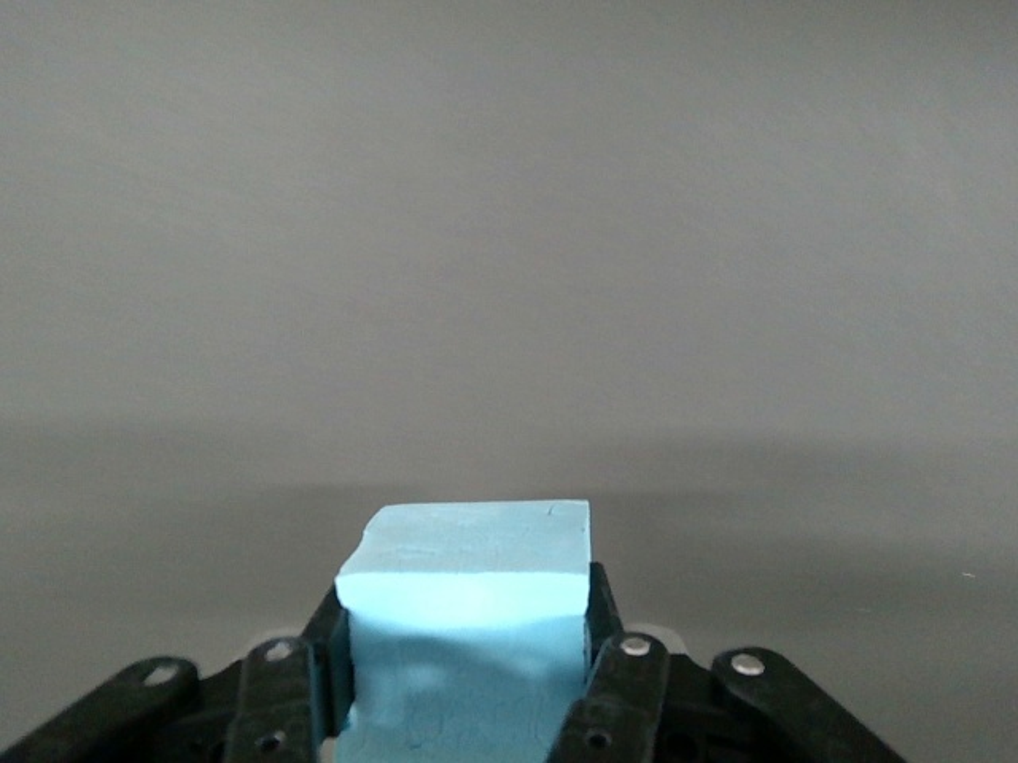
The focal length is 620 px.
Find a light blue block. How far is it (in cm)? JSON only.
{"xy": [465, 595], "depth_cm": 13.0}
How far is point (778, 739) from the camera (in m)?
0.090
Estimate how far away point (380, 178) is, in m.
0.301
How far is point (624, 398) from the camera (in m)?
0.315
